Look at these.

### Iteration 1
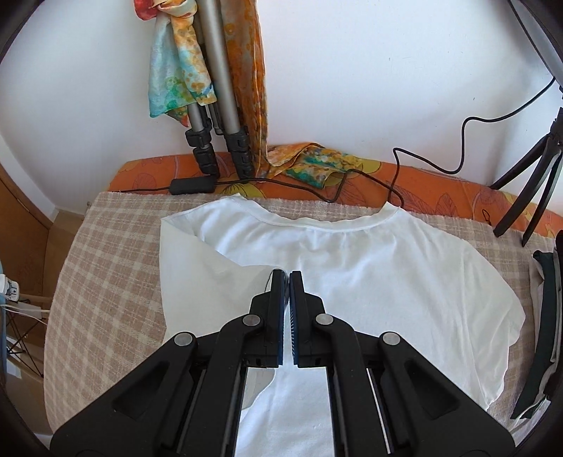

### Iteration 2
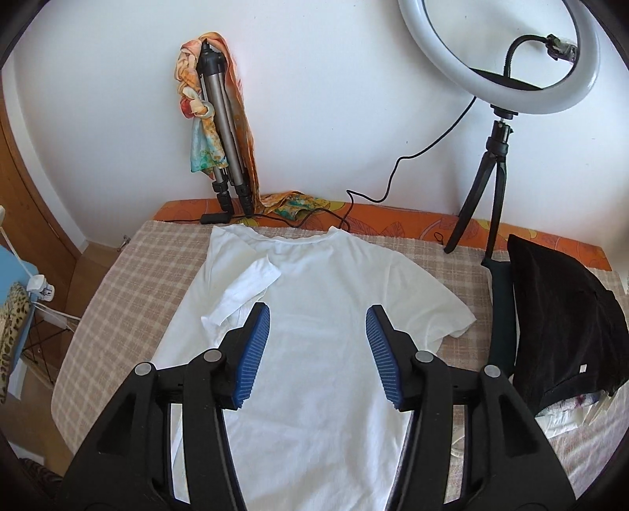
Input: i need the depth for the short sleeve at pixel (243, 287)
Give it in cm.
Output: 29.9 centimeters
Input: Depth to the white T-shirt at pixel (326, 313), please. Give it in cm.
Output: 28.4 centimeters
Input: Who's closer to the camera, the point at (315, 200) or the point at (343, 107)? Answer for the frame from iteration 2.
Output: The point at (343, 107)
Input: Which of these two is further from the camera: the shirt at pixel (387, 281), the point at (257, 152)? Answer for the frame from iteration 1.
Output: The point at (257, 152)
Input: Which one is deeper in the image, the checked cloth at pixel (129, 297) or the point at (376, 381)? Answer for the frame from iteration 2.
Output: The checked cloth at pixel (129, 297)
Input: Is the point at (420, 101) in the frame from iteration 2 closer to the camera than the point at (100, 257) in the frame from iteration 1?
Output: No
